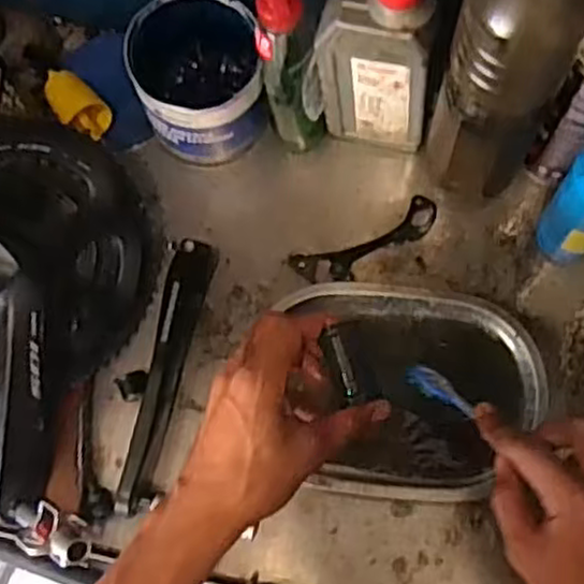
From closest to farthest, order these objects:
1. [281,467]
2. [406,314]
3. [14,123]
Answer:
[281,467] < [14,123] < [406,314]

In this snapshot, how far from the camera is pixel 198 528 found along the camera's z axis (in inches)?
16.42

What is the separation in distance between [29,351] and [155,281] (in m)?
0.119

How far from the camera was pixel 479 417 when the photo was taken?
0.478 m

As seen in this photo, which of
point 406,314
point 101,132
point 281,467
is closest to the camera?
point 281,467

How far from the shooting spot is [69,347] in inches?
22.19

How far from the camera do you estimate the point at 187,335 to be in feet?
1.938

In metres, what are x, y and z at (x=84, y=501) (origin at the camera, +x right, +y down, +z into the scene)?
(-0.148, 0.151, 0.550)

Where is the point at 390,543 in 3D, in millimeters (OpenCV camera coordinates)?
(72, 183, 539)

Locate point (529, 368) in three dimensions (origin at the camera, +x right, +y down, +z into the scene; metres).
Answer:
(0.178, 0.057, 0.552)

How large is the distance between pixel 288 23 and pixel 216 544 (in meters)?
0.336

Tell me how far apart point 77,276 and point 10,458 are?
0.136m

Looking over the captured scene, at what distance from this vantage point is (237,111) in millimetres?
580

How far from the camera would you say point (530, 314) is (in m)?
0.589

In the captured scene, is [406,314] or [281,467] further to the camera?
[406,314]

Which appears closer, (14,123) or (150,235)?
(14,123)

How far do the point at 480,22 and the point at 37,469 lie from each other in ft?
1.365

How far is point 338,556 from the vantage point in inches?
21.19

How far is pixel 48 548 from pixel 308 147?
365mm

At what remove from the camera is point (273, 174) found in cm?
64.6

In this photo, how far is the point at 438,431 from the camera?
0.561 metres

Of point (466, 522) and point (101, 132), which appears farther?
point (101, 132)

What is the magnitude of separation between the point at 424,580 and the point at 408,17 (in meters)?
0.383
